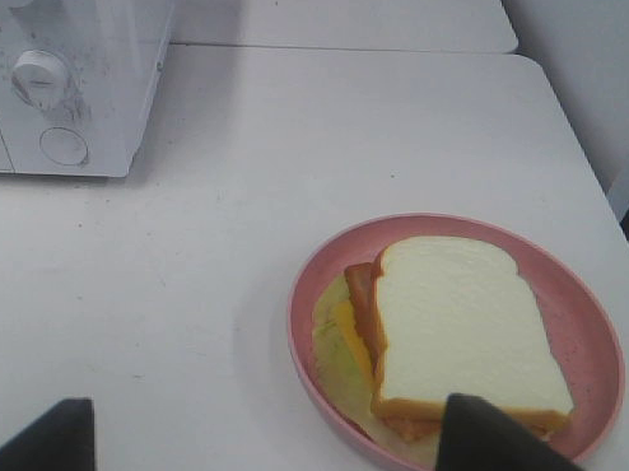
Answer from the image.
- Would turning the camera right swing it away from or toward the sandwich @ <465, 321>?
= toward
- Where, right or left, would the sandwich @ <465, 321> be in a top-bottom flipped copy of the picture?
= right
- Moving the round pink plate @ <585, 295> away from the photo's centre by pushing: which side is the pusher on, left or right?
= left
